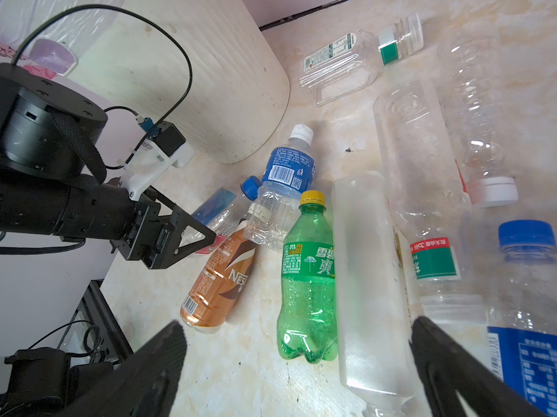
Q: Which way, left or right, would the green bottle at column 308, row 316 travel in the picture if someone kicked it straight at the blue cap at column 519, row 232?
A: right
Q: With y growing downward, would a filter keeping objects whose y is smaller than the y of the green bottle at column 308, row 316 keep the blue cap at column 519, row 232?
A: yes
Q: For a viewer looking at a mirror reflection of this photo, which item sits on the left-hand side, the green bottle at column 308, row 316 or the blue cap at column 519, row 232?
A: the blue cap
